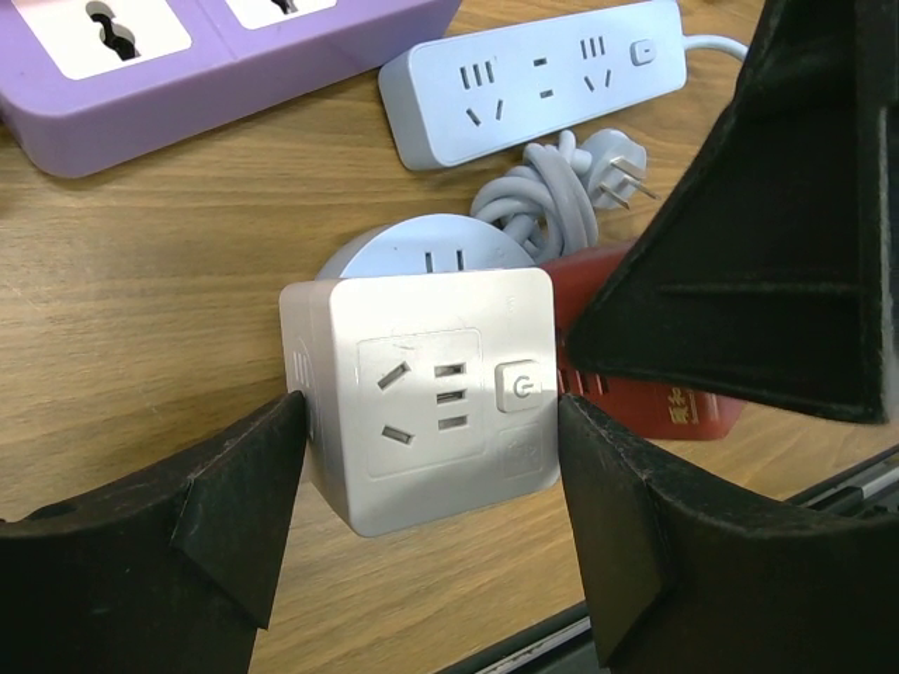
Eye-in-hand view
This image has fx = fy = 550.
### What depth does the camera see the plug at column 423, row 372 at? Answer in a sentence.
It's roughly 12.6 centimeters from the lens.

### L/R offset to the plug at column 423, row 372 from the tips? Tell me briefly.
Estimate: 0.1 centimeters left.

